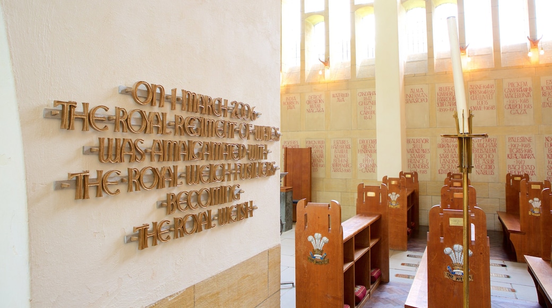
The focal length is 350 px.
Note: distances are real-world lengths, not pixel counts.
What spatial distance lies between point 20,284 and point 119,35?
112 cm

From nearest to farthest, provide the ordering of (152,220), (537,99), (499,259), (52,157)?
(52,157)
(152,220)
(499,259)
(537,99)

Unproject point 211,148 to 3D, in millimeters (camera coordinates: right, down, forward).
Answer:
(-401, -35, 2146)

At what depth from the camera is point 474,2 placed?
9.23 m

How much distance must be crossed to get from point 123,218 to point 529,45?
9.98 metres

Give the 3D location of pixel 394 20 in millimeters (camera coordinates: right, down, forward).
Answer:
(2776, -3112, 8078)

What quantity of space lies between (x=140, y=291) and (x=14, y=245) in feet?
2.06

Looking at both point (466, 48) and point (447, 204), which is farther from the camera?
point (466, 48)

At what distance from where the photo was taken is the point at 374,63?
363 inches

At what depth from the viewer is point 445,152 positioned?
8.85 metres

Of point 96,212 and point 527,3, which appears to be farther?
point 527,3

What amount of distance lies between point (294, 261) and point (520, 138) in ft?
20.9

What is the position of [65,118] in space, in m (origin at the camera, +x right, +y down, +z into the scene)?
(-0.84, -0.14, 1.38)

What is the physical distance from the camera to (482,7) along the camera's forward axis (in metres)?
9.16

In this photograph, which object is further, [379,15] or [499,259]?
[379,15]

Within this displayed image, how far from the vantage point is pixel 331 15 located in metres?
10.6

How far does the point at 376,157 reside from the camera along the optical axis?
9.54m

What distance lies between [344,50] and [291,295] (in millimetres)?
8410

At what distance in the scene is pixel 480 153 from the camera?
852 cm

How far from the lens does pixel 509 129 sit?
8297mm

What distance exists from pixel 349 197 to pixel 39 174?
908cm

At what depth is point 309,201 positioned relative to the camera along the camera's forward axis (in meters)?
10.2

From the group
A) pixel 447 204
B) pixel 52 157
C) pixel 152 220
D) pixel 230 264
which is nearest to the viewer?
pixel 52 157
